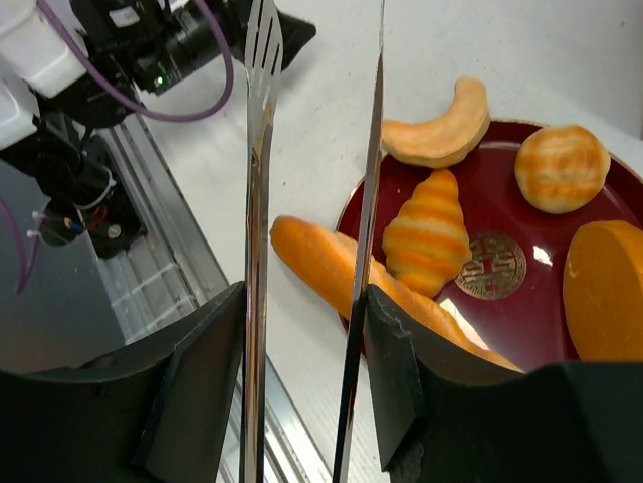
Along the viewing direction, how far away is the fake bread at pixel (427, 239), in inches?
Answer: 14
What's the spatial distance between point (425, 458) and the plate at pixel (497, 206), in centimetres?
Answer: 37
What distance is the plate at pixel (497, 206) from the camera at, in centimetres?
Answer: 40
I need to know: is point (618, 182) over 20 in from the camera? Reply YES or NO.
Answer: NO.
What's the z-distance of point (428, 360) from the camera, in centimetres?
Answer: 8
